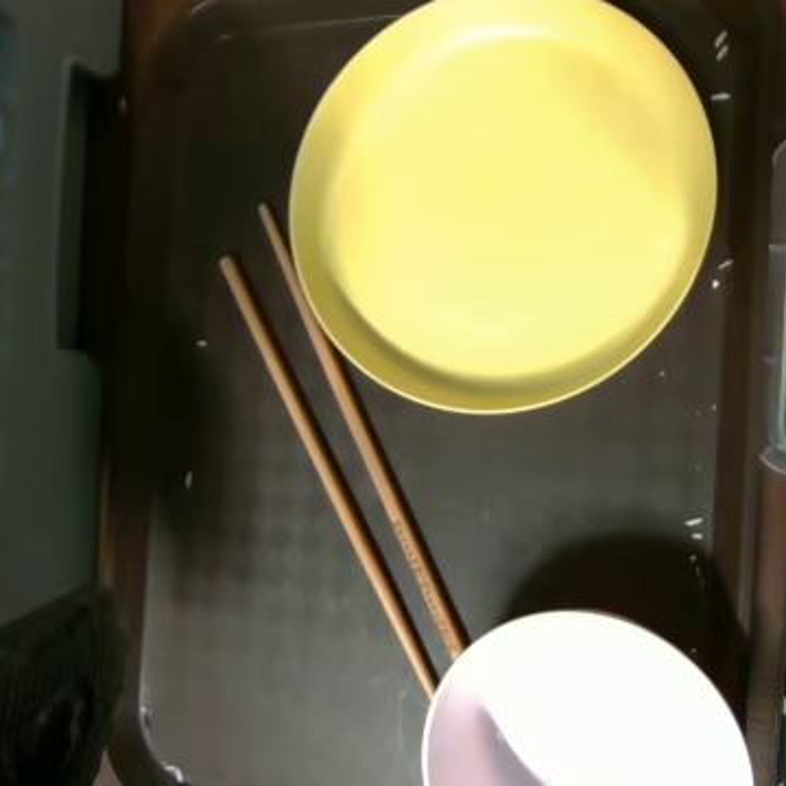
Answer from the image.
the yellow plate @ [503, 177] side relative to gripper (left/right)	right
gripper advance to level with the yellow plate (centimeters)	25.7
